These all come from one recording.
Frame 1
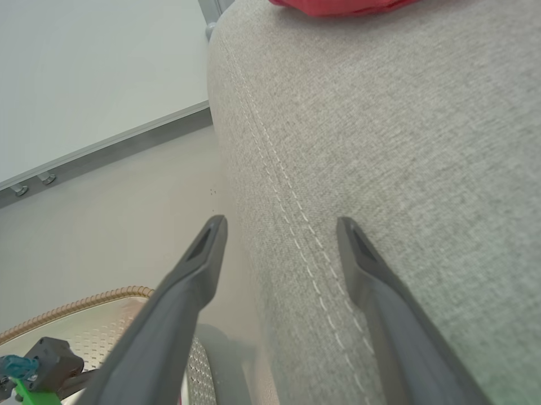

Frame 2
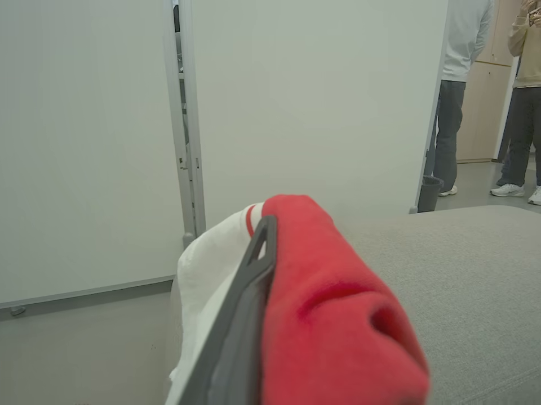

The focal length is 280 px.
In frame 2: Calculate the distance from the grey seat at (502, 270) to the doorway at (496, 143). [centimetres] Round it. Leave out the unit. 394
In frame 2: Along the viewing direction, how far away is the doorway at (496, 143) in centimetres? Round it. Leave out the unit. 345
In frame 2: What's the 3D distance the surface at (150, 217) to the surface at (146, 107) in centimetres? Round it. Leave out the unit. 36
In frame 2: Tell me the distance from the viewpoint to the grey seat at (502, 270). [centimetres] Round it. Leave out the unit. 50
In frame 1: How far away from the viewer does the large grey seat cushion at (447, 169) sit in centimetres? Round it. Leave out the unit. 9
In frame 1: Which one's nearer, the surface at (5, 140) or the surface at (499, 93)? surface at (499, 93)
